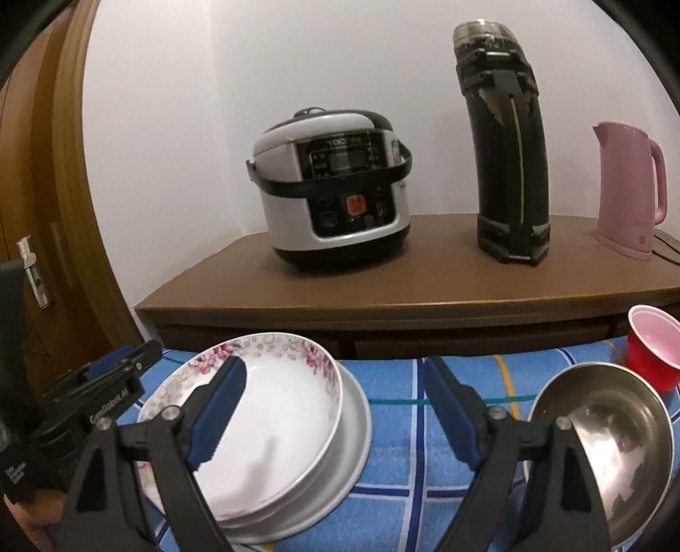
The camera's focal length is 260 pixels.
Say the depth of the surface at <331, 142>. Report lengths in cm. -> 25.3
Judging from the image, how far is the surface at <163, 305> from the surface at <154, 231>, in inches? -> 6.6
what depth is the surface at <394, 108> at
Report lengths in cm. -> 46.5
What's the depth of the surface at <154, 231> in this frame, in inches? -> 15.8
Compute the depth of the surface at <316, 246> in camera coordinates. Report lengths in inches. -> 11.9
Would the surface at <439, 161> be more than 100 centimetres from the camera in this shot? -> no
